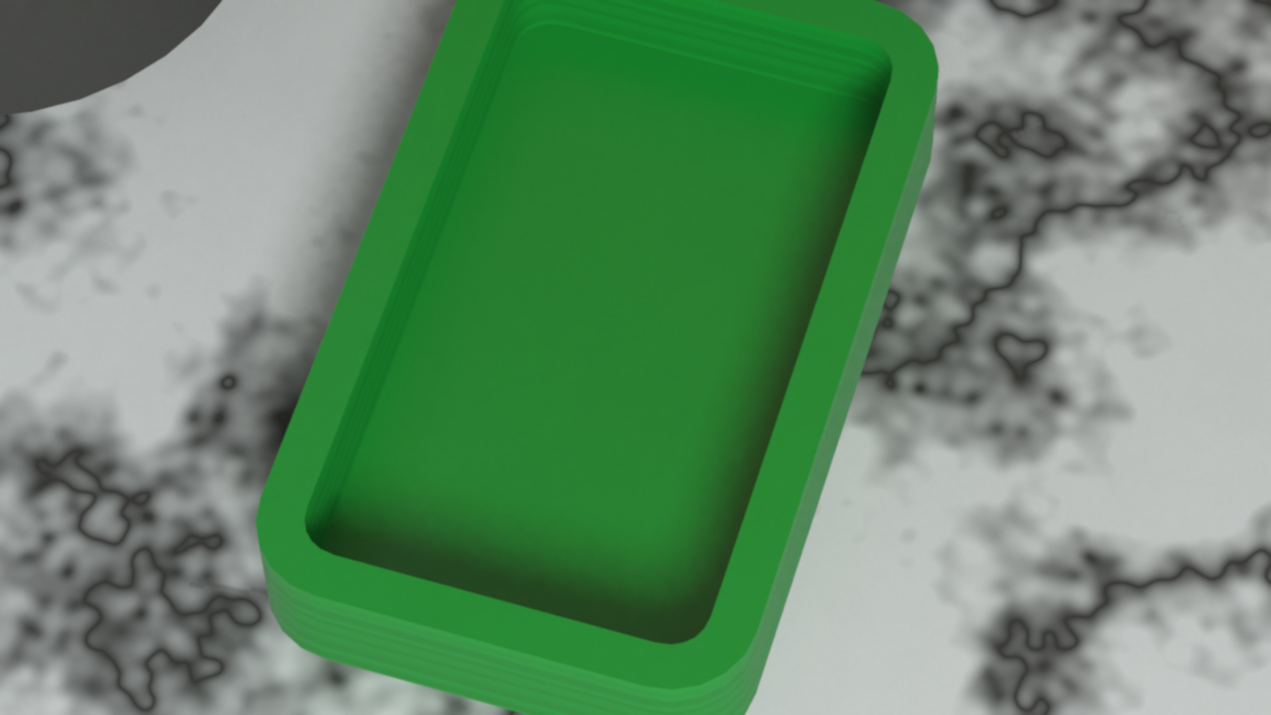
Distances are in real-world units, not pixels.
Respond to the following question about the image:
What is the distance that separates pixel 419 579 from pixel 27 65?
0.366ft

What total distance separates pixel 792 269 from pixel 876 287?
1.9 centimetres

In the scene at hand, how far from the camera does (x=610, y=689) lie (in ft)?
2.128

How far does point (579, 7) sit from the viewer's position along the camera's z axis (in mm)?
714

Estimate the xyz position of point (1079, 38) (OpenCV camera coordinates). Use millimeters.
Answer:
(69, -50, 721)

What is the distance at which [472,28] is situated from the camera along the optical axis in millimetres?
699

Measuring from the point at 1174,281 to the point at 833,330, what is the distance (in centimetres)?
6.0

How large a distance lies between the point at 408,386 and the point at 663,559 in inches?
1.88

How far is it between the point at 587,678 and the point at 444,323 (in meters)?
0.071

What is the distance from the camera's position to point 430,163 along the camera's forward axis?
2.255 feet

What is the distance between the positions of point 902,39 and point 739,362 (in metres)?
0.055

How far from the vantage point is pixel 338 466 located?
0.672 metres

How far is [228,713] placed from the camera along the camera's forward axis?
665mm

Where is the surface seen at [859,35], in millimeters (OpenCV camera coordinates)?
(34, -49, 697)

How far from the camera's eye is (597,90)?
0.714 metres

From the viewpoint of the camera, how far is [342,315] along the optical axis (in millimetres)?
674

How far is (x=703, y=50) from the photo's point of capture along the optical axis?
0.714 metres

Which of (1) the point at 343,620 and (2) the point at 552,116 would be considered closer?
(1) the point at 343,620

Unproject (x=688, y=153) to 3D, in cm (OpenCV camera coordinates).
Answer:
(0.8, -3.1, 70.8)
